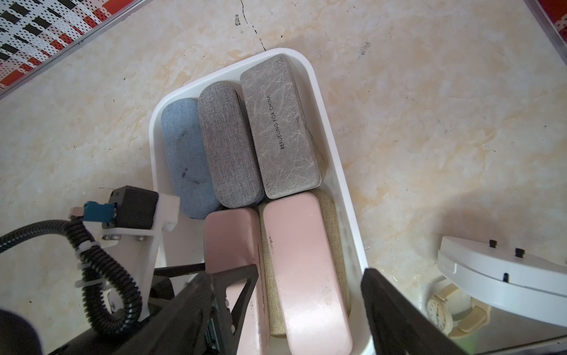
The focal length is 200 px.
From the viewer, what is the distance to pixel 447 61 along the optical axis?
28.7cm

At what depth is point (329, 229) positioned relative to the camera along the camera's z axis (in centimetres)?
26.2

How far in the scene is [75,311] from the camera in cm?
37.4

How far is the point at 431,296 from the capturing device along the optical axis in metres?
0.25

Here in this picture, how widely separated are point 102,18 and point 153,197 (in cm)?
56.0

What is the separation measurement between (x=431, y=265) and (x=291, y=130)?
24.4cm

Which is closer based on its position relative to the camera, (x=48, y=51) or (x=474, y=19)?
(x=474, y=19)

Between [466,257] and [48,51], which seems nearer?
[466,257]

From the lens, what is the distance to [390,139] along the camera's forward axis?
11.41 inches

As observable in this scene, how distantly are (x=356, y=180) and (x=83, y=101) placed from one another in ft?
1.99

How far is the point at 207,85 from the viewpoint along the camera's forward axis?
0.950ft

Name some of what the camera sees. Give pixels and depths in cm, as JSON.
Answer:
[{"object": "cream wristwatch", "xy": [438, 310], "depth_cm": 23.3}]

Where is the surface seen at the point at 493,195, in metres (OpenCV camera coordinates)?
(0.268, 0.024, 0.253)

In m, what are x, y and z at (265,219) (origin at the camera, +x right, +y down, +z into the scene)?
(-0.022, 0.051, 0.249)

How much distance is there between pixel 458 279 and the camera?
0.648 feet

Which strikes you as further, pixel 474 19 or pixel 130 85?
pixel 130 85

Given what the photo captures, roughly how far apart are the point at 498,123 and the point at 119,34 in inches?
28.79

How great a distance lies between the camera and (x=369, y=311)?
0.295 feet
